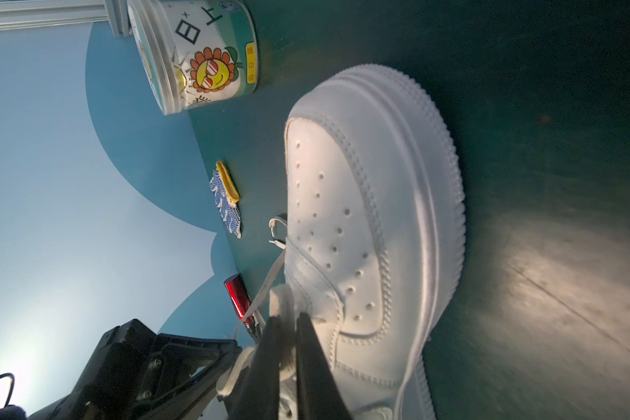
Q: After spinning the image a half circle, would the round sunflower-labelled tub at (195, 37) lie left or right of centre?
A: right
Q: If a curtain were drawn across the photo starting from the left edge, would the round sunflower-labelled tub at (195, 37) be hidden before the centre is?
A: yes
